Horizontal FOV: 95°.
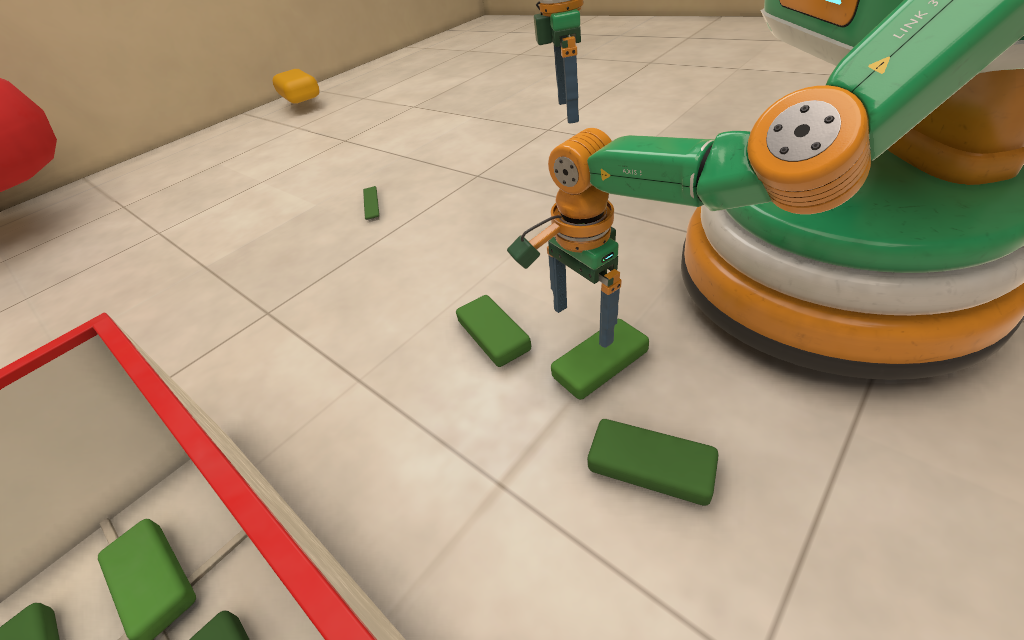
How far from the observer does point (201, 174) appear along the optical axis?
4.912ft

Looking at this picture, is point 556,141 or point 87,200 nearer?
point 556,141

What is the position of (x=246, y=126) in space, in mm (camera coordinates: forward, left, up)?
(1800, 1015, 740)

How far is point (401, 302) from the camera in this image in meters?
0.87

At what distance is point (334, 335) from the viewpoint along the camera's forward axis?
0.83 metres

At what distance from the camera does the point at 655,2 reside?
6.802 ft

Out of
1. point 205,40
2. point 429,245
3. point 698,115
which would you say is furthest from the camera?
point 205,40

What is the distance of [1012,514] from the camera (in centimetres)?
47.2

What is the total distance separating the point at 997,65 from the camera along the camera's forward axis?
1.337 feet

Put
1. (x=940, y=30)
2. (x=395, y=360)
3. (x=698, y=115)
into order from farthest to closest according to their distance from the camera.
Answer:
(x=698, y=115) → (x=395, y=360) → (x=940, y=30)

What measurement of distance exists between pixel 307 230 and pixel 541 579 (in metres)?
0.95

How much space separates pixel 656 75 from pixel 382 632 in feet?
5.54

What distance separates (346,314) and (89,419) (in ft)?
1.28

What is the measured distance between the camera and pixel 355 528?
22.15 inches

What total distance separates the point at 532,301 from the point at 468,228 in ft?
0.97

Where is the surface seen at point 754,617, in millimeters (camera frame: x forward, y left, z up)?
(442, -227, -279)

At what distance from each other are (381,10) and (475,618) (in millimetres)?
2549

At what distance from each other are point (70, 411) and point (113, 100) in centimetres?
165.3

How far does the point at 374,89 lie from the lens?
1.91m

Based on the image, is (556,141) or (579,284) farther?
(556,141)

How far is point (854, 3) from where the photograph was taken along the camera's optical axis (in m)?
0.42

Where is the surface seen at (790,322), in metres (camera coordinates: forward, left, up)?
(0.573, -0.339, -0.003)
